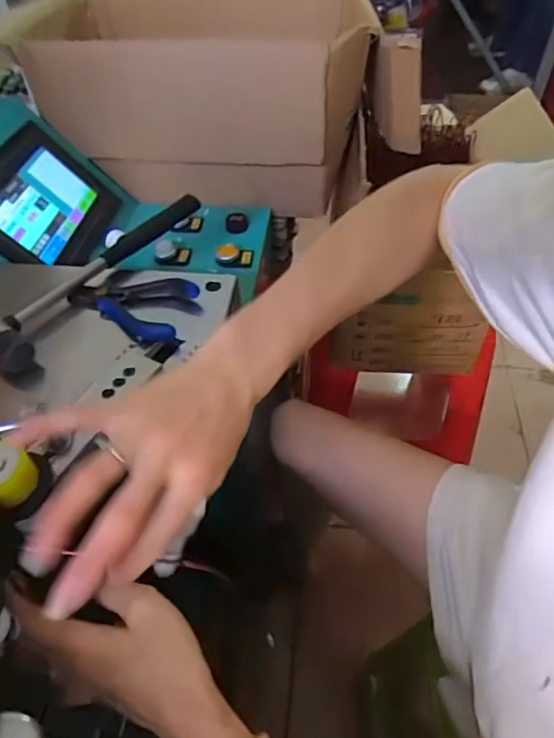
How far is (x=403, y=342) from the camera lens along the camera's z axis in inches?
30.08

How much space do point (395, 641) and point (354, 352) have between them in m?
0.516

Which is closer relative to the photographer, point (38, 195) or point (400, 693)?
point (38, 195)

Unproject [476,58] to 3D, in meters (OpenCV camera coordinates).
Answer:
(0.898, -1.410, 2.345)

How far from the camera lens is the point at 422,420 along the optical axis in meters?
1.491

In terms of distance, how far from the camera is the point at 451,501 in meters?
0.598

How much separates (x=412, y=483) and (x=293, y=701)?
47.7 centimetres

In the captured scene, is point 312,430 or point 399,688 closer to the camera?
point 312,430

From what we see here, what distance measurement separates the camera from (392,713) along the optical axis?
34.52 inches

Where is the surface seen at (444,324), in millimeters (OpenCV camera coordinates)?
(231, -63, 733)

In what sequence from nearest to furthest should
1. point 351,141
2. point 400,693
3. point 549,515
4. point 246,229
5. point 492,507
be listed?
point 549,515 < point 492,507 < point 246,229 < point 351,141 < point 400,693

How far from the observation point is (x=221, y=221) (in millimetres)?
679

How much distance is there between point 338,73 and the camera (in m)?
0.603

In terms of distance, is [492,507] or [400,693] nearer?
[492,507]

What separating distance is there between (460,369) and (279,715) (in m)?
0.610

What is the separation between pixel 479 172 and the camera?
0.364 m

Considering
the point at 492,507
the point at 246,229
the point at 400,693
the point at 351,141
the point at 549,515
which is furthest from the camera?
the point at 400,693

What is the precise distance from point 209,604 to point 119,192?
2.287ft

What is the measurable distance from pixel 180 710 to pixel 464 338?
0.599m

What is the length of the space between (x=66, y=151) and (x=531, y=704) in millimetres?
714

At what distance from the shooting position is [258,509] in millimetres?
1027

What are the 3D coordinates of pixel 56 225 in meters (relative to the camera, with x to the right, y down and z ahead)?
(-0.262, -0.171, 0.601)

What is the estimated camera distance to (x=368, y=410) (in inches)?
59.12
